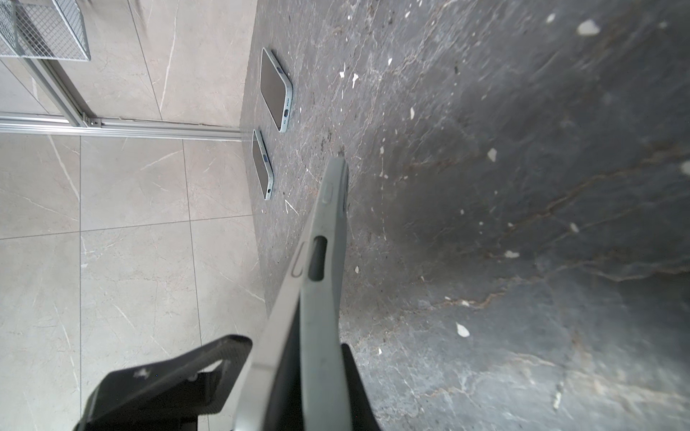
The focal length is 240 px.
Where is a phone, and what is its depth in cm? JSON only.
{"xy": [264, 172], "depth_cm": 50.8}
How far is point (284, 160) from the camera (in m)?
0.42
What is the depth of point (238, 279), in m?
0.76
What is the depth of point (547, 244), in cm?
10.6
